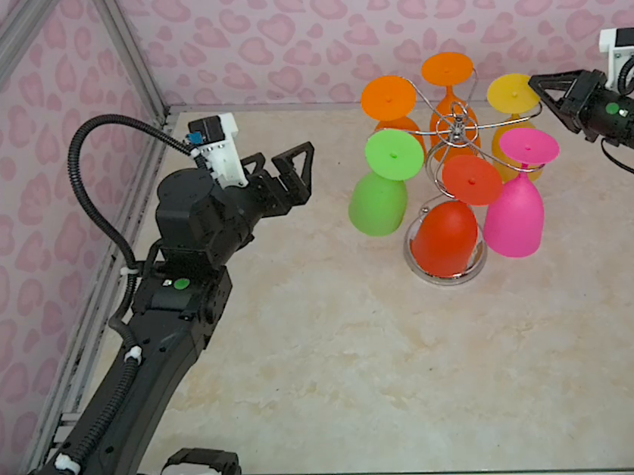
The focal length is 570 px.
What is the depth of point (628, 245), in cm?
101.5
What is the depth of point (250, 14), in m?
1.087
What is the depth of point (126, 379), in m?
0.482
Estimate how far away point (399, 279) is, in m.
0.972
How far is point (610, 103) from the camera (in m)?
0.695
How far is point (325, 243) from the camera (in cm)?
101.8
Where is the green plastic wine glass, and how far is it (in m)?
(393, 157), 0.712 m
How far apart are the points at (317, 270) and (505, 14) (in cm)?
59.6
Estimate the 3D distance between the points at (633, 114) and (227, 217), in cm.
49.1
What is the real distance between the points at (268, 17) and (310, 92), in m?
0.205
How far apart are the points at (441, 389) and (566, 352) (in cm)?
20.4
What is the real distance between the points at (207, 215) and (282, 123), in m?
0.631
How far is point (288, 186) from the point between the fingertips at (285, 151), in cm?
9.7
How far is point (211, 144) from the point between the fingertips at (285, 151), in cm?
13.3
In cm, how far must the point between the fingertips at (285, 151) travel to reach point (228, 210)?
14.5
